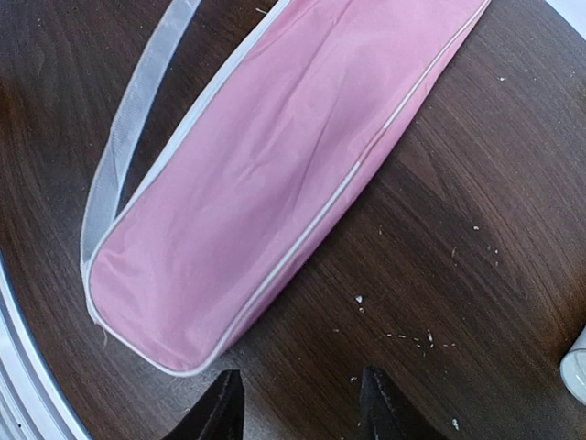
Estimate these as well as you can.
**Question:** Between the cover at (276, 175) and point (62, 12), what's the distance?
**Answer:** Around 0.330 m, point to point.

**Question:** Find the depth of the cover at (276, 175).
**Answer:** About 0.162 m.

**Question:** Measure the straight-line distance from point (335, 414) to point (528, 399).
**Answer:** Around 0.138 m, point to point.

